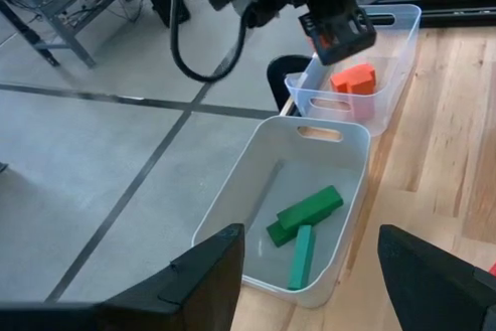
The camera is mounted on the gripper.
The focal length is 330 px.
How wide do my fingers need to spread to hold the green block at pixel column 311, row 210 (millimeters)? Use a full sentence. In reality, the green block at pixel column 311, row 210 is 31 millimeters wide.
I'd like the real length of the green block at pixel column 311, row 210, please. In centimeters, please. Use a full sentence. In the real world, the longest dimension of the green block at pixel column 311, row 210 is about 7.3 centimeters.
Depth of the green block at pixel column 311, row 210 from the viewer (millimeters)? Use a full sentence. Measured from the camera, the green block at pixel column 311, row 210 is 370 millimeters away.
